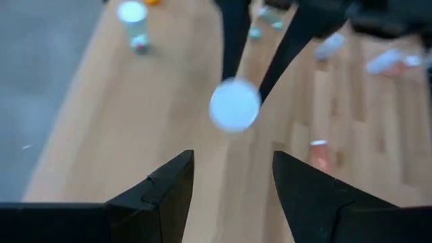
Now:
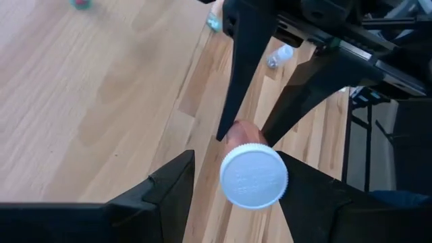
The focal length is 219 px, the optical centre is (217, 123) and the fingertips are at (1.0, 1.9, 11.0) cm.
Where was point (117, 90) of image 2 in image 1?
[181, 115]
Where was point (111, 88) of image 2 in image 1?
[175, 115]
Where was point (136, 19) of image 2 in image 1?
[187, 50]
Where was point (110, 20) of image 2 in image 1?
[166, 56]
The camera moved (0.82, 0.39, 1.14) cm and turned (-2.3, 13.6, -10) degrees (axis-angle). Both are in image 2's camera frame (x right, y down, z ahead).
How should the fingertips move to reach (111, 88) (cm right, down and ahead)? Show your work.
Same point in image 1: (175, 115)
Lens distortion: small, but the parallax is too slight for a reliable depth
Depth by eye ≈ 23.4 cm
Right of the camera = (x - centre x) * depth / focal length = (111 - 217) * 23.4 / 219 = -11.3 cm
Down from the camera = (y - centre y) * depth / focal length = (88 - 123) * 23.4 / 219 = -3.7 cm
Offset = (right, down, depth) - fingertips = (-11.3, -3.7, 23.4) - (1.0, 1.9, 11.0) = (-12.3, -5.6, 12.4) cm
Between the fingers? no
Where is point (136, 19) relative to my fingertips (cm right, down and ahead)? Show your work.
Same point in image 1: (187, 50)
Lens distortion: small
With the camera's turn undone = (187, 50) rotated by (2.3, -13.6, 10) degrees = (146, 26)
Disparity in x = 146 - 136 = 10 px
Pixels from centre = 146 - 217 = -71 px
Depth = (focal length * move right - pixels from centre * move ahead) / disparity = (219 * 0.82 - (-71) * 1.14) / 10 = (179.58 - (-80.94)) / 10 = 260.52 / 10 = 26.1 cm
Right of the camera = (x - centre x) * depth / focal length = (136 - 217) * 26.1 / 219 = -9.7 cm
Down from the camera = (y - centre y) * depth / focal length = (19 - 123) * 26.1 / 219 = -12.4 cm
Offset = (right, down, depth) - fingertips = (-9.7, -12.4, 26.1) - (1.0, 1.9, 11.0) = (-10.7, -14.3, 15.1) cm
Between the fingers? no
